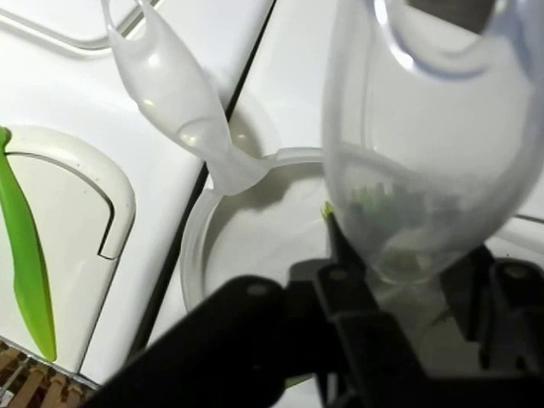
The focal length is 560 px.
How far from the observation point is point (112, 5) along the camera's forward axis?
0.25 m

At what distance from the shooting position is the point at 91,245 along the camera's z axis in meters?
0.39

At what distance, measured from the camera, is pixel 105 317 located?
415 millimetres

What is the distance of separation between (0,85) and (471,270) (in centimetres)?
33.5

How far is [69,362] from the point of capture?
42.2 centimetres

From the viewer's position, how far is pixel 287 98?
39.1 cm

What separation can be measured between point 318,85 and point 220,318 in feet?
1.00

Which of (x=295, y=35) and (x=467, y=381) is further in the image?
(x=295, y=35)

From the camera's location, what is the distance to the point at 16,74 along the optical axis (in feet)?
1.21

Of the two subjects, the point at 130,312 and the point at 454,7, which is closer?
the point at 130,312

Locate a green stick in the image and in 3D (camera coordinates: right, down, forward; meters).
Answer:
(25, 250), at (-0.161, 0.030, 0.378)

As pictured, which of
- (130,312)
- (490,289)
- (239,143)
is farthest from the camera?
(130,312)

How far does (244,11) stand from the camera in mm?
388

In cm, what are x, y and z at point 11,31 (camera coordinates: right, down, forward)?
(-16.8, -11.1, 36.5)

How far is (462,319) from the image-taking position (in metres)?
0.14

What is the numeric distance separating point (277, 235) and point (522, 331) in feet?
0.97

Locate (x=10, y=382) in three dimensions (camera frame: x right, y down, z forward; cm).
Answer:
(-16.3, 11.1, 36.5)

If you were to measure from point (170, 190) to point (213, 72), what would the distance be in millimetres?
86
